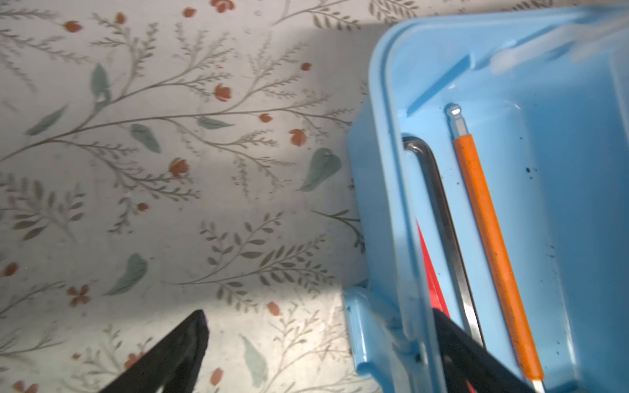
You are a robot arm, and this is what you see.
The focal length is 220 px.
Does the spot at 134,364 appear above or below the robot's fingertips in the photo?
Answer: Below.
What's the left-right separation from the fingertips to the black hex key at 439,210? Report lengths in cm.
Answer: 8.6cm to the right.
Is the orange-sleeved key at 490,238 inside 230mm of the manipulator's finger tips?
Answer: Yep.
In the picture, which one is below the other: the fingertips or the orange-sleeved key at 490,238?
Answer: The fingertips.
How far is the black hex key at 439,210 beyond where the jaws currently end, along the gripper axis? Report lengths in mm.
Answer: 67mm.
